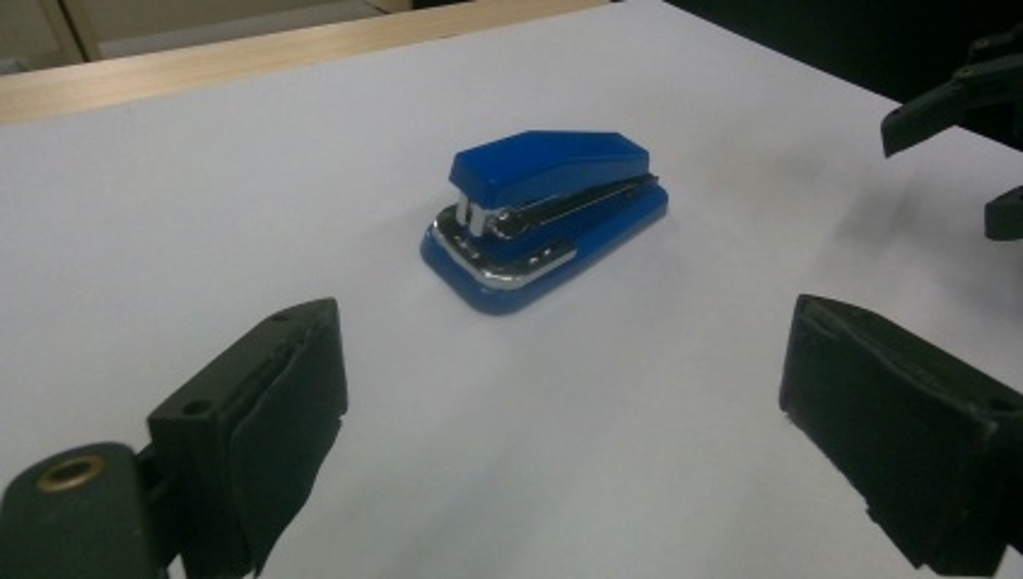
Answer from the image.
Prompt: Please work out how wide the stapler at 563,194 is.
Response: 66 millimetres

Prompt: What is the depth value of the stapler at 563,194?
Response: 232 millimetres

